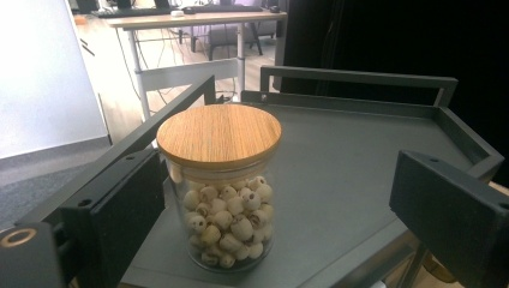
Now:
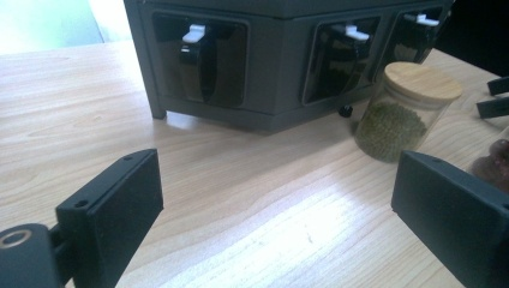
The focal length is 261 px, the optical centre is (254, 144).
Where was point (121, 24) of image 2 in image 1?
[126, 106]
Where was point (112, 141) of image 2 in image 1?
out of view
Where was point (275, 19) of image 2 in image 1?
out of view
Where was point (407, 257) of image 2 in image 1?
out of view
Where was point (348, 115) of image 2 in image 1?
out of view
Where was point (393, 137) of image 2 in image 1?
out of view
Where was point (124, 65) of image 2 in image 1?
hidden
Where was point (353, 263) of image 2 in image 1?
out of view
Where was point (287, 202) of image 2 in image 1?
out of view
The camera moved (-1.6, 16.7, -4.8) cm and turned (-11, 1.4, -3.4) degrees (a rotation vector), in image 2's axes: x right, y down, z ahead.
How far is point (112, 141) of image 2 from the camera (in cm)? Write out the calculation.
In image 1: out of view, so can't triangulate
Depth ≈ 26.5 cm
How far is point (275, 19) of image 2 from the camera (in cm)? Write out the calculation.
In image 1: out of view, so can't triangulate
Depth ≈ 19.8 cm
